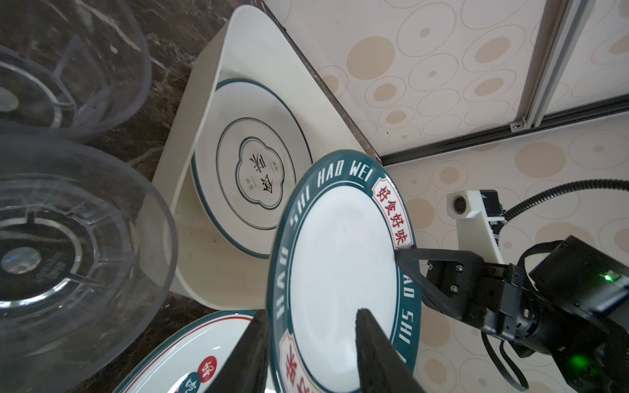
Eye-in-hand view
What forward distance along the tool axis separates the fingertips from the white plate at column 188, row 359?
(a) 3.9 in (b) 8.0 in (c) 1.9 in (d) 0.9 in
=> c
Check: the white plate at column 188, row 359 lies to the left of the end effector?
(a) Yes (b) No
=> a
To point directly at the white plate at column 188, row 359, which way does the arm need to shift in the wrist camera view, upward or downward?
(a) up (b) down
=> b
